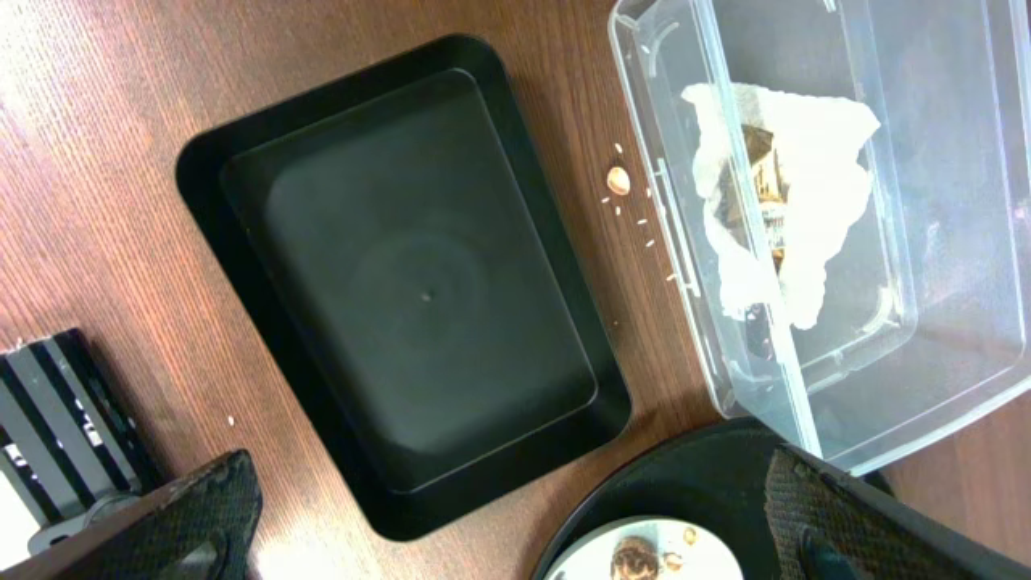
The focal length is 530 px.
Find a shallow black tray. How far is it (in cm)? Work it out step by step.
Position in the image: (366, 194)
Endpoints: (324, 85), (489, 500)
Size in pixels = √((489 − 324)² + (500 − 85)²) = 447 px
Real size ≈ 28.3 cm
Depth = focal length × real size / size in pixels = 530 × 28.3 / 447 = 33.6 cm
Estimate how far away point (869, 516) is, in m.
0.07
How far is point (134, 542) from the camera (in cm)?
6.5
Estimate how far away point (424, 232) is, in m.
0.34
